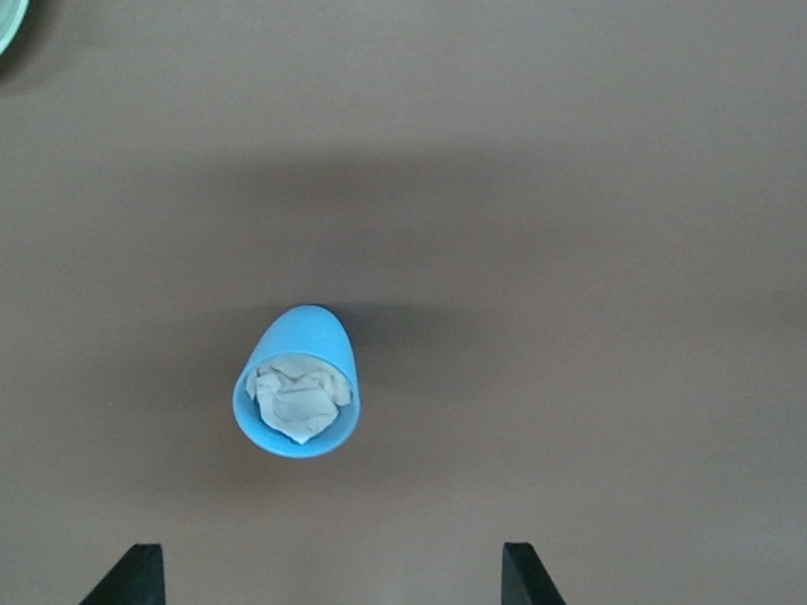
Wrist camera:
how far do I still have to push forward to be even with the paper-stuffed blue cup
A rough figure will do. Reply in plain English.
Close to 24 centimetres.
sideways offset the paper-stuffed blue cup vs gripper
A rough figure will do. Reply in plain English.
4 centimetres to the left to line up with the paper-stuffed blue cup.
